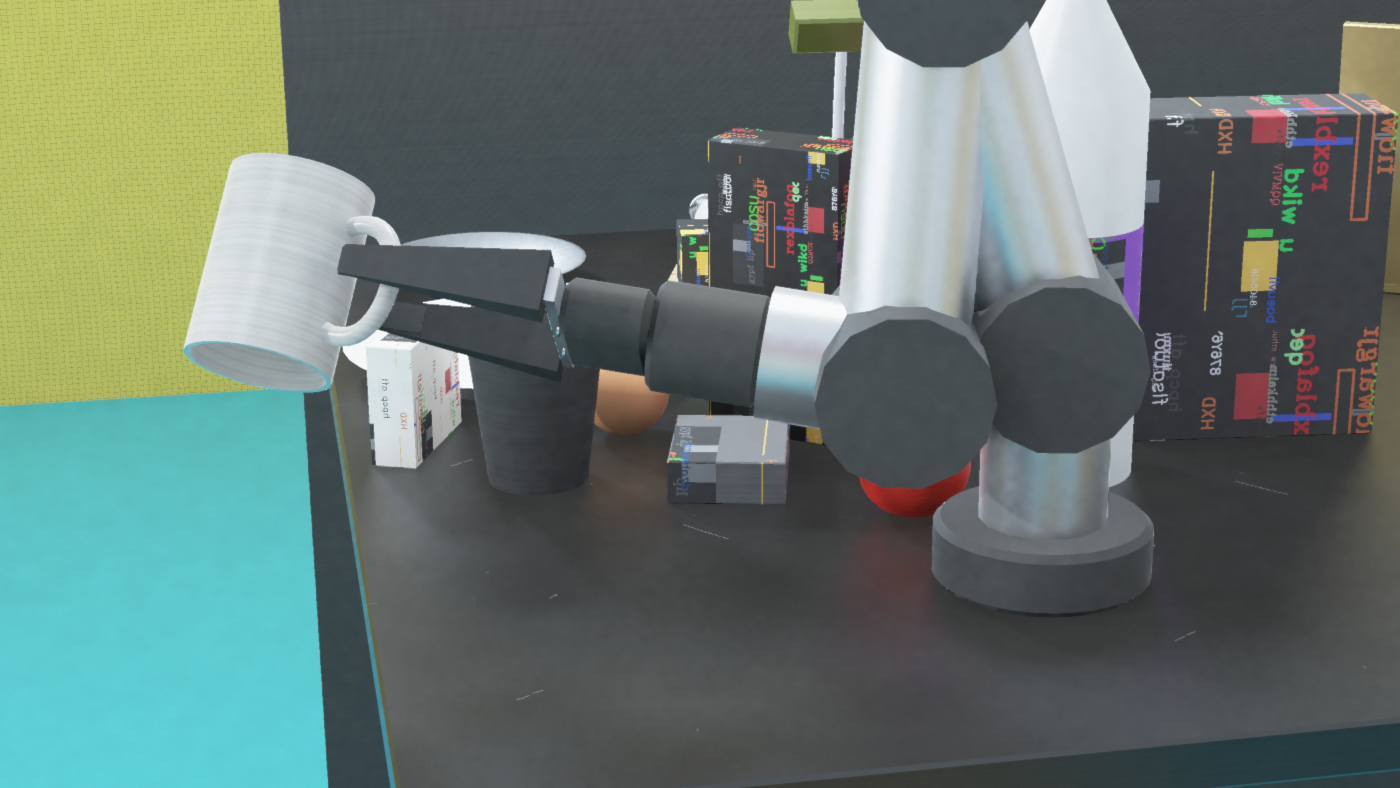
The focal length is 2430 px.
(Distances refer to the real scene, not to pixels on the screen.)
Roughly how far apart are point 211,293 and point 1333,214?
2.243 ft

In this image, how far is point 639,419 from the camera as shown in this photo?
151.5 centimetres

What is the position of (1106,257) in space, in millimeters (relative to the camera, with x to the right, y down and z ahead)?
(233, -78, 1394)

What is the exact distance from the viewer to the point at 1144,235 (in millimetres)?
1477

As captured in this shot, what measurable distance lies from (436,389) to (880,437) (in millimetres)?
398

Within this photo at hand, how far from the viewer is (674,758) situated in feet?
3.657

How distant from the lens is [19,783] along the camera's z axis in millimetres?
2811

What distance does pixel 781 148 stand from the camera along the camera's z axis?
1472 mm

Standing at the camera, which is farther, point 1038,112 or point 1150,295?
point 1150,295

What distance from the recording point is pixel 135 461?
384.5 centimetres

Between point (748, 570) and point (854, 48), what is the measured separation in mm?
369

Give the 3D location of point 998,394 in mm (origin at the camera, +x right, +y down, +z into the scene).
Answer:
(151, 0, 1232)

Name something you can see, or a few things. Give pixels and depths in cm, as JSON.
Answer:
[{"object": "mug", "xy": [284, 274], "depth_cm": 123.4}]

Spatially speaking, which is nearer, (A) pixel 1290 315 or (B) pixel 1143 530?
(B) pixel 1143 530

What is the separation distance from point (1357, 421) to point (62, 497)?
2576 millimetres

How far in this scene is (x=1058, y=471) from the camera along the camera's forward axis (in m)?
1.260

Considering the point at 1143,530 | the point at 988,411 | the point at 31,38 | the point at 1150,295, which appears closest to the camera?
the point at 988,411

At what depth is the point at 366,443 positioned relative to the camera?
5.013 ft
